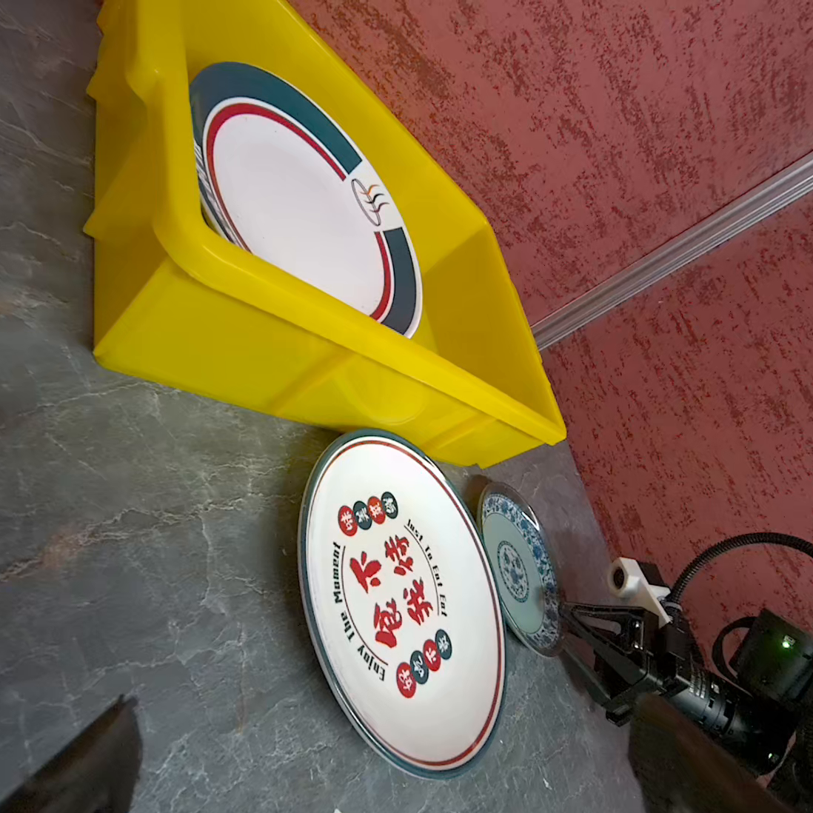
In the end effector's own frame, reaching the plastic bin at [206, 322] takes a move of 7.4 cm left, 3.4 cm up and 15.1 cm forward.
The sideways correction needed to align the end effector with the plate at [398, 584] is 1.1 cm right.
Measured from the camera, the plate at [398, 584] is 32.9 cm away.
